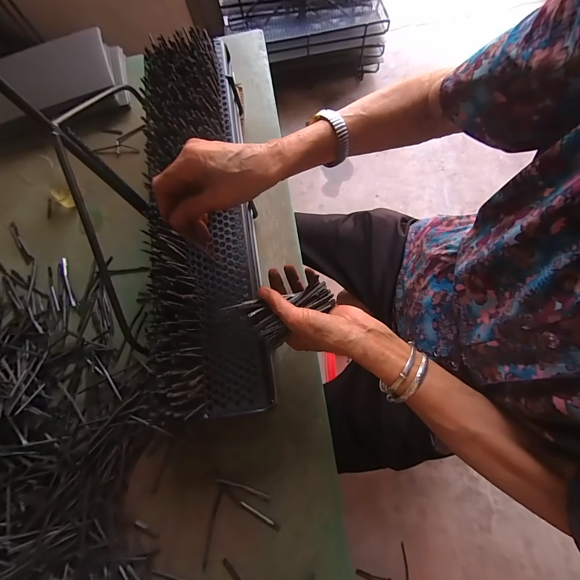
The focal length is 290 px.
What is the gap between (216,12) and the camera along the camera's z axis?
4.313 feet

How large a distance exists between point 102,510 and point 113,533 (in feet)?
0.106

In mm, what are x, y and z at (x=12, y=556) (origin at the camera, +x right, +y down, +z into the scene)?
(-332, 319, 348)

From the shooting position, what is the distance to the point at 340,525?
1.282 feet

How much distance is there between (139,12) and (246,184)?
4.900 feet

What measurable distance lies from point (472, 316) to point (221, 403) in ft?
1.000

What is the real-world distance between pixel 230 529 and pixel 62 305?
43.8 centimetres

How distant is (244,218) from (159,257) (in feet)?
0.409

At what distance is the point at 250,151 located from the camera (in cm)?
28.5

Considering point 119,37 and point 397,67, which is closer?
point 119,37

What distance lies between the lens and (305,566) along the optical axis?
375 millimetres

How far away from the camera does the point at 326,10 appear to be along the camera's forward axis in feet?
4.136

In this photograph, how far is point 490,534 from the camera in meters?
0.867

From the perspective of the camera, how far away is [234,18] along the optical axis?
4.220 feet

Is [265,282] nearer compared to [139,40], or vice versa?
[265,282]

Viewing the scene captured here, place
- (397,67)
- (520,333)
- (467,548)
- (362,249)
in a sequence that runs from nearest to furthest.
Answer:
(520,333), (362,249), (467,548), (397,67)

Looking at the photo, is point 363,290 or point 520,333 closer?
point 520,333

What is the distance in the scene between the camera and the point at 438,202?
3.849 feet

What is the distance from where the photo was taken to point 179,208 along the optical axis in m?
0.297

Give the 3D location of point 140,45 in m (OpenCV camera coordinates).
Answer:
(-0.669, -1.094, 1.305)

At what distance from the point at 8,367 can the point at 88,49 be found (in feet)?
2.119

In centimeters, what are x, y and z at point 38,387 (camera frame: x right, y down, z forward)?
(-38.0, 14.8, 44.1)

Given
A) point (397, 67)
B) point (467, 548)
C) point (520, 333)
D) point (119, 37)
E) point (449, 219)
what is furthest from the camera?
point (397, 67)
